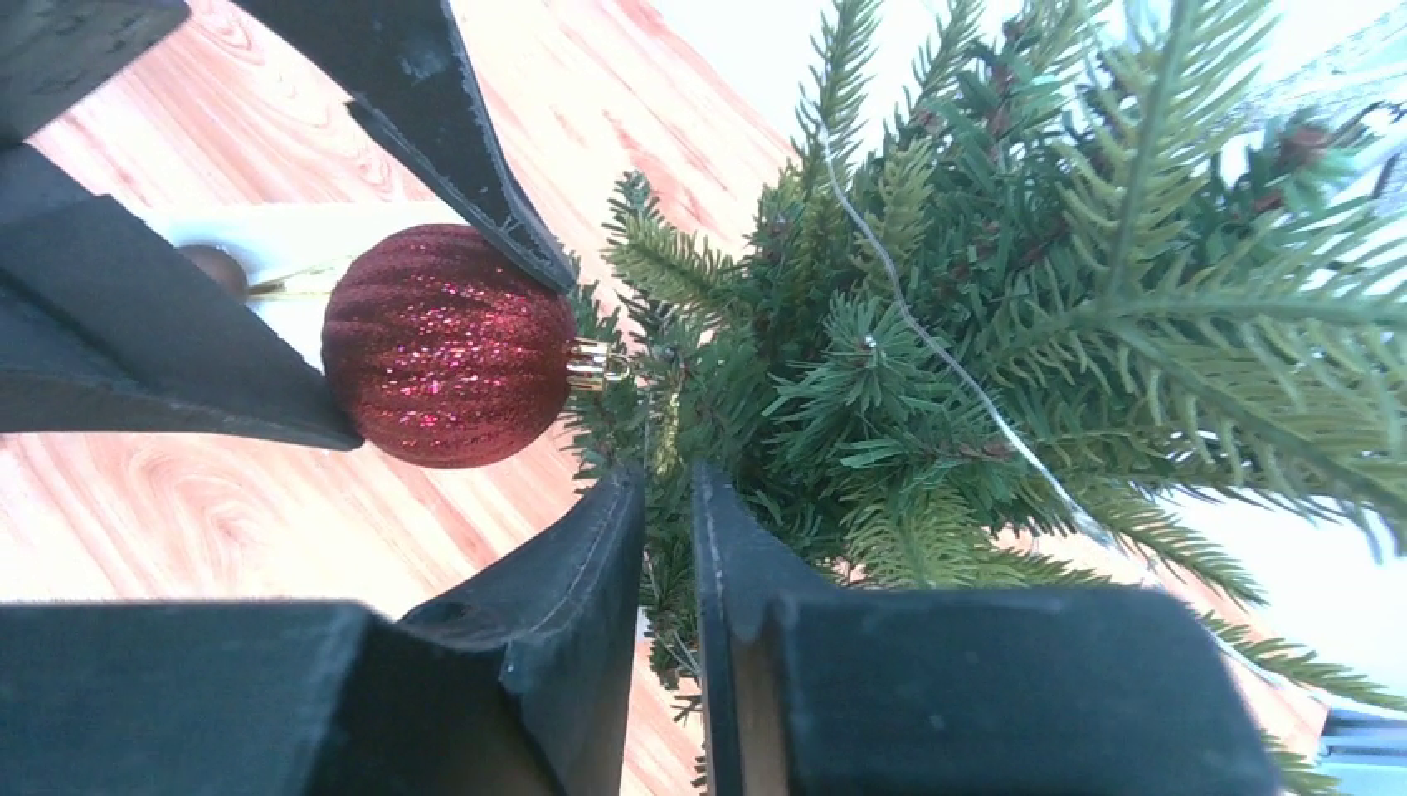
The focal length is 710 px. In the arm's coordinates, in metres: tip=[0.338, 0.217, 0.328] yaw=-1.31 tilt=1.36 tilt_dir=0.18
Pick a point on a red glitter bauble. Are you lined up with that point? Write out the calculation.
Red glitter bauble: at (447, 332)
Where the gripper would land if lowered vertically: (657, 492)
Gap right in the picture ≈ -0.048 m
Gap up in the picture ≈ 0.026 m
Picture right, in the arm's axes = (cos(yaw), sin(yaw)) = (cos(-1.31), sin(-1.31)) = (0.258, -0.966)
Picture up, in the arm's axes = (-sin(yaw), cos(yaw)) = (0.966, 0.258)
Move = gap right × picture right + gap up × picture up = -0.048 × (0.258, -0.966) + 0.026 × (0.966, 0.258) = (0.013, 0.053) m
Target = tip + move = (0.338, 0.217) + (0.013, 0.053) = (0.351, 0.270) m
Distance to move = √(0.013² + 0.053²) = 0.055 m
Lined up (within 0.02 m)? 0.055 ≥ 0.02, so no
